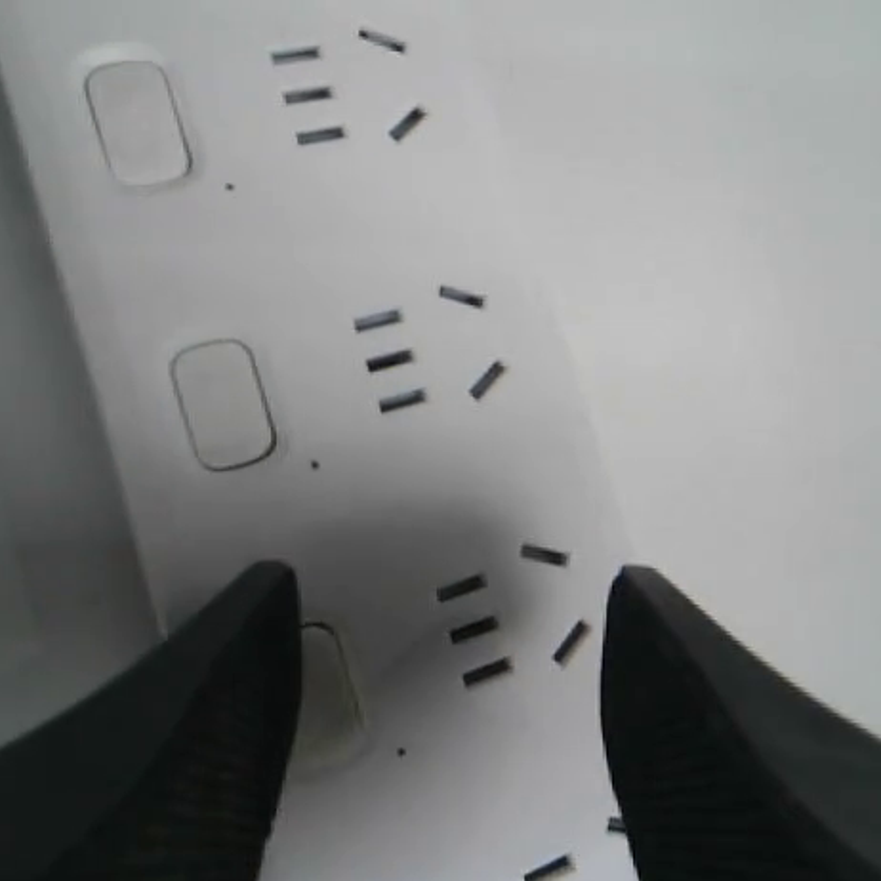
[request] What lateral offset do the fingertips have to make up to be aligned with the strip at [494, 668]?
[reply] Right 0.6 cm.
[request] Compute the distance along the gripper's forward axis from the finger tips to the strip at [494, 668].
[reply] 1.4 cm.
